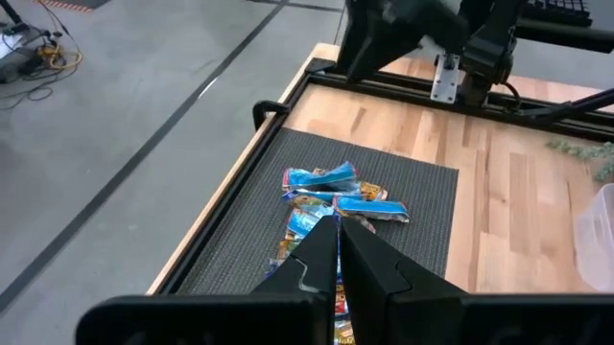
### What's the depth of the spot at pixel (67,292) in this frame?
129.3 centimeters from the camera.

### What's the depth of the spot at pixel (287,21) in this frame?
265.0 centimeters from the camera.

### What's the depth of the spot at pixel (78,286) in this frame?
130.8 centimeters from the camera.

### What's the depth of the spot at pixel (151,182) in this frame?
163.8 centimeters from the camera.

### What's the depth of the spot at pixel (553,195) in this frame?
52.7 centimeters from the camera.

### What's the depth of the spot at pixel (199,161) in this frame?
170.9 centimeters from the camera.

